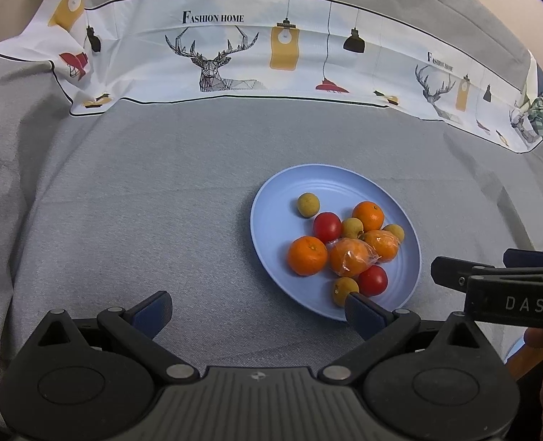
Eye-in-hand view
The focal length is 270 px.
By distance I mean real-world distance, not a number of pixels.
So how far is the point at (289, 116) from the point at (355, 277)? Somewhere around 11.6 inches.
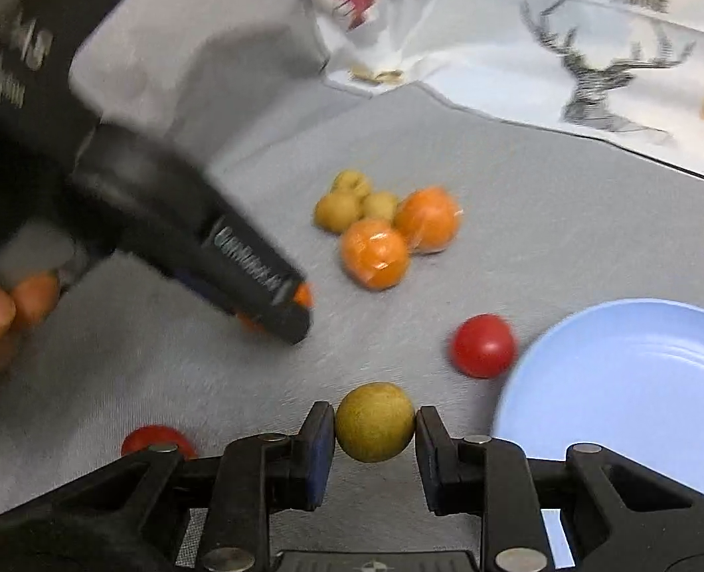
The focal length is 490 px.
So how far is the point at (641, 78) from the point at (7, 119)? Somewhere around 21.5 inches.
